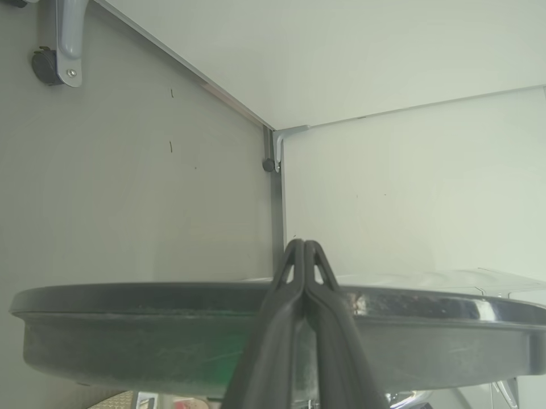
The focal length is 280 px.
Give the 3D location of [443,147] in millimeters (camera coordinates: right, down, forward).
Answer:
(623, -210, 968)

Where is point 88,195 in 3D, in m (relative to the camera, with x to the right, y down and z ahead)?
(-0.364, -0.016, 0.582)

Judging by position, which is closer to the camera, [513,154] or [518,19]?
[518,19]

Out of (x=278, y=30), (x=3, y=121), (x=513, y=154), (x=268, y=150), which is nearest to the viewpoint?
(x=3, y=121)

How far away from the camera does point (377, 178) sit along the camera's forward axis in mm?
1047

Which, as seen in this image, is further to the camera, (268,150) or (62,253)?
(268,150)

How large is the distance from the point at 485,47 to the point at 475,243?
1.997ft

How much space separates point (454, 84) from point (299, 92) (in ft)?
1.656

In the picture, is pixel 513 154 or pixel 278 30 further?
pixel 513 154

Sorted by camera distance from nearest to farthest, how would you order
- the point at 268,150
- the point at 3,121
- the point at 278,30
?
the point at 3,121 < the point at 278,30 < the point at 268,150

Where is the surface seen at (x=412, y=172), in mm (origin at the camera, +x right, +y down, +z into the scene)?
(520, -117, 999)

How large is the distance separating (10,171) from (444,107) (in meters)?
1.208

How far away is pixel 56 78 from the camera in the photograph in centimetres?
49.5

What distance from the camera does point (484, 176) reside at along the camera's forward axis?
2.970 feet

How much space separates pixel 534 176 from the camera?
846 mm

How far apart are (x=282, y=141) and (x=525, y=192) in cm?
91.6

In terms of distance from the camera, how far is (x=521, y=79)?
0.820m

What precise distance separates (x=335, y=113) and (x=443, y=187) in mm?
485

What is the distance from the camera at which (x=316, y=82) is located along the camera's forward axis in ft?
2.807

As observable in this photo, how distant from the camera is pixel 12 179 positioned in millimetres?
469

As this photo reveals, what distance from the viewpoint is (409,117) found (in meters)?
1.027

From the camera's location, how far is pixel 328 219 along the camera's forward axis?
110.0cm

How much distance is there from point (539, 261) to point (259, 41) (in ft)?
3.562
